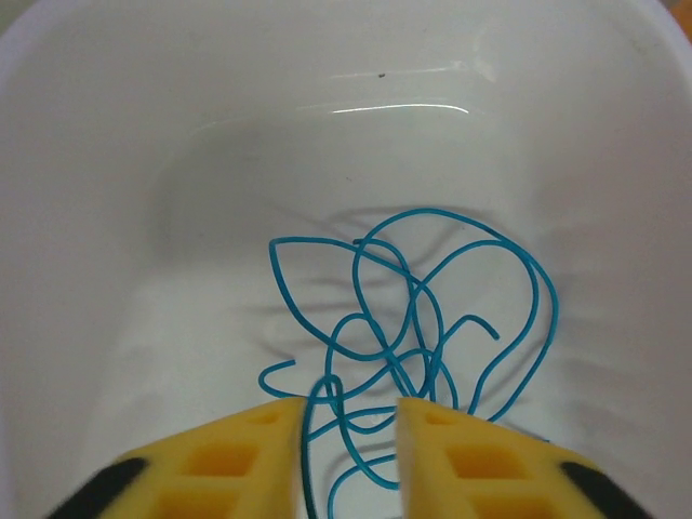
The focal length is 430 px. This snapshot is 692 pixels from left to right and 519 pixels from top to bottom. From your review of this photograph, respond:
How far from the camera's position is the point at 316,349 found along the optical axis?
5.74 inches

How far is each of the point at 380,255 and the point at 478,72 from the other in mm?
66

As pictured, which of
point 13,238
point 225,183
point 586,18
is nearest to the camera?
point 13,238

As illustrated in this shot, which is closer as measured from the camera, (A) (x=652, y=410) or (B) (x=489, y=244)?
(A) (x=652, y=410)

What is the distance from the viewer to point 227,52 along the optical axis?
109 mm

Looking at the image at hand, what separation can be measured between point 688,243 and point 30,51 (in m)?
0.15

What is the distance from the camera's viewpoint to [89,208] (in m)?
0.10

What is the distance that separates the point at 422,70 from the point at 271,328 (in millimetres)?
97

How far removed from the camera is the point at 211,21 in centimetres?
9.7

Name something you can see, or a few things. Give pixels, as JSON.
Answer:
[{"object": "blue cable", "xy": [422, 362]}]

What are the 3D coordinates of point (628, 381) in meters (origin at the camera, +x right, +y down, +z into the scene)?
(0.086, 0.037, 0.128)

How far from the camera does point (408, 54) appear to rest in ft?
0.41

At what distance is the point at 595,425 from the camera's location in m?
0.14

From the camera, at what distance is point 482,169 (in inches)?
6.01

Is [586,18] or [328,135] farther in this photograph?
[328,135]

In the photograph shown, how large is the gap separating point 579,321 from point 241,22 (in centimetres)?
13.7

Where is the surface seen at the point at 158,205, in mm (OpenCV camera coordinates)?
(-60, -17, 134)

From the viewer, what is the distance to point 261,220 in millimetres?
143
